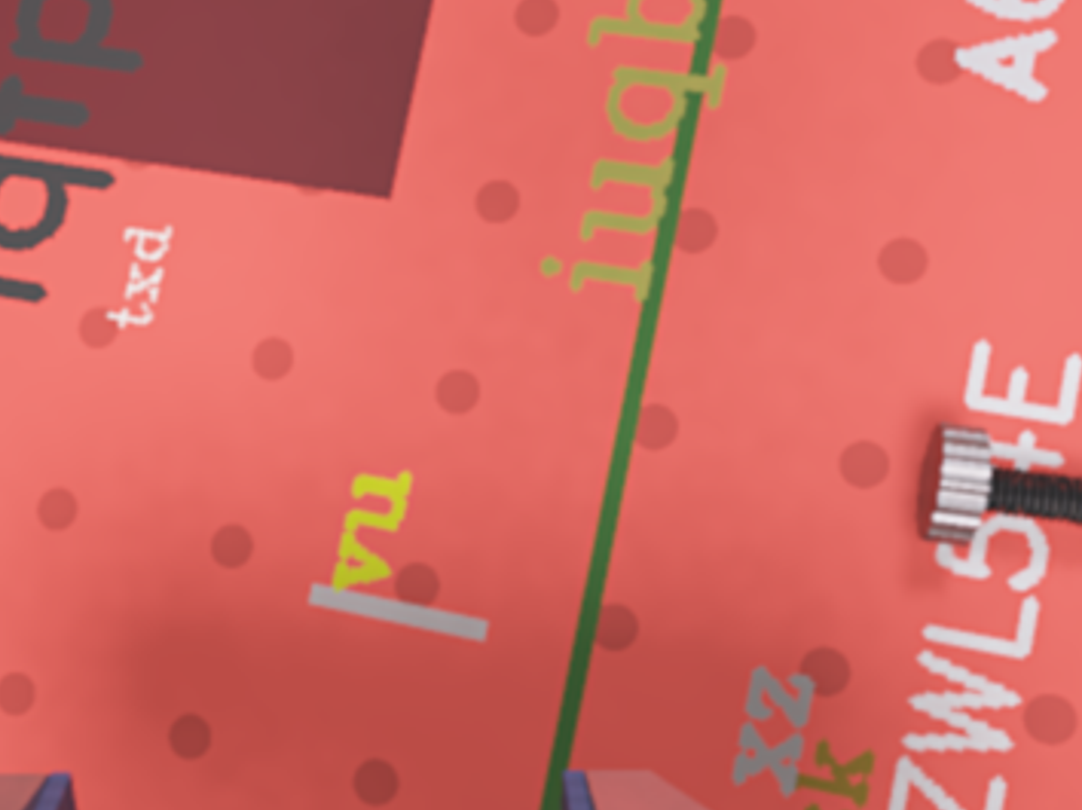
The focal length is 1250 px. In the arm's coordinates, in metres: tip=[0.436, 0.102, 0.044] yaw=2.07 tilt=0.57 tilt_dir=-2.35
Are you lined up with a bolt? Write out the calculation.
Bolt: pixel (976, 487)
Where the gripper would land: (421, 750)
Offset right in the image ≈ 0.067 m
Offset up in the image ≈ 0.031 m
Image right, in the arm's axes = (cos(yaw), sin(yaw)) = (cos(2.07), sin(2.07)) = (-0.479, 0.878)
Image up, in the arm's axes = (-sin(yaw), cos(yaw)) = (-0.878, -0.479)
Move = offset right * image right + offset up * image up = 0.067 * (-0.479, 0.878) + 0.031 * (-0.878, -0.479) = (-0.059, 0.044) m
New position = tip + move = (0.436, 0.102) + (-0.059, 0.044) = (0.377, 0.146) m
Length of the move = sqrt((-0.059)^2 + 0.044^2) = 0.074 m
Lined up (within 0.02 m)? 0.074 >= 0.02, so no
